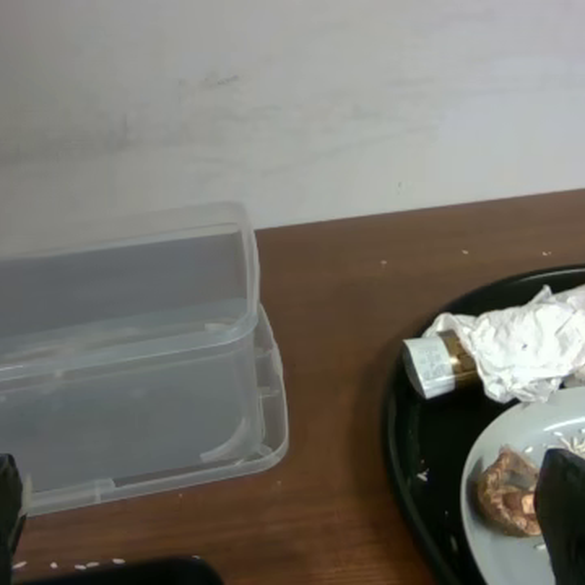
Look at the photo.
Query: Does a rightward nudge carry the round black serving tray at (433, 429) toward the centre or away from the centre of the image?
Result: away from the centre
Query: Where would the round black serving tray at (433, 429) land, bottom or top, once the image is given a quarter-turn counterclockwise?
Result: top
